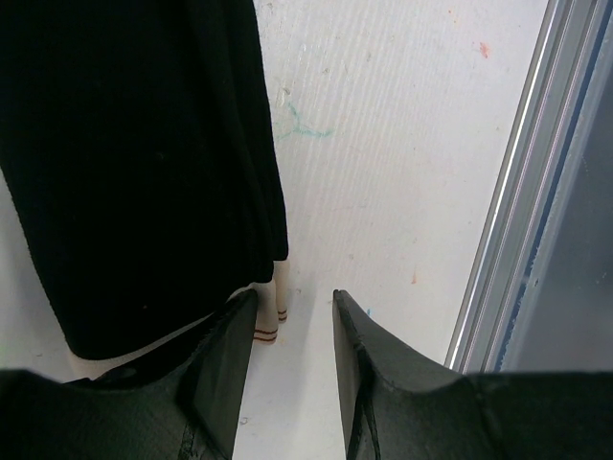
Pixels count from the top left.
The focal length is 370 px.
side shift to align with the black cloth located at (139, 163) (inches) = 1.7 to the left
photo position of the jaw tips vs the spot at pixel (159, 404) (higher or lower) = higher
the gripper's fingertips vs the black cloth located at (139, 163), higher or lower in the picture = lower
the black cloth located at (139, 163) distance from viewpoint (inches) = 4.3
